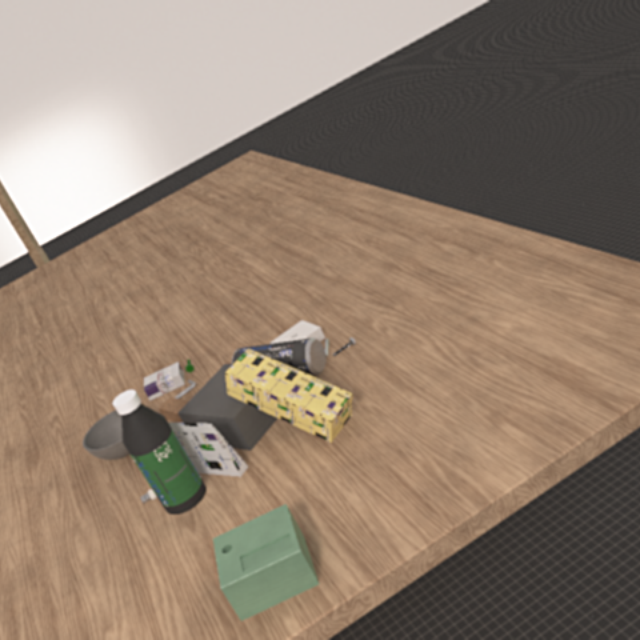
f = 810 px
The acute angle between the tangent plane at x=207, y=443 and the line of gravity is 0°.
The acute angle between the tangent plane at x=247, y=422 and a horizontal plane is 90°.
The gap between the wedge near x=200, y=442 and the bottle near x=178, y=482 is 15 mm.
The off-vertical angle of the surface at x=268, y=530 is 90°.
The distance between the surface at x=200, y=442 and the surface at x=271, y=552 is 242 mm.
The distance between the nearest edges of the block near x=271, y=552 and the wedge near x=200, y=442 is 155 mm.
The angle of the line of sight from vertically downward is 64°.
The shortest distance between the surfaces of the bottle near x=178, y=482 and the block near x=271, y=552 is 141 mm.
